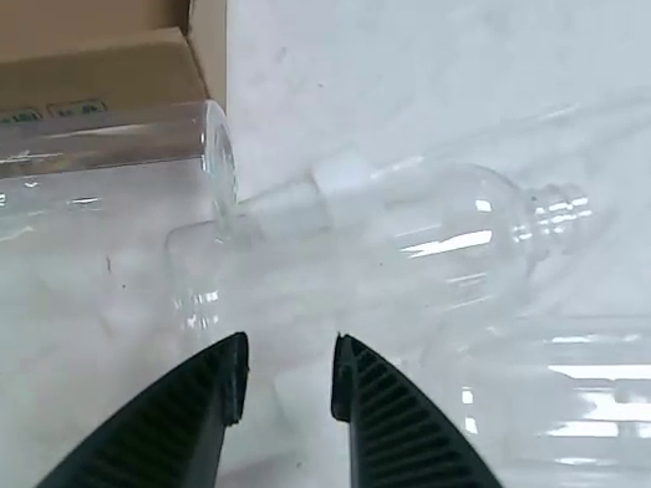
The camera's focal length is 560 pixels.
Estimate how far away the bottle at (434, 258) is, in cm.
19.4
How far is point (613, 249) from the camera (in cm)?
18.9
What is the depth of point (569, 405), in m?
0.170
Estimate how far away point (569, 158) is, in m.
0.206
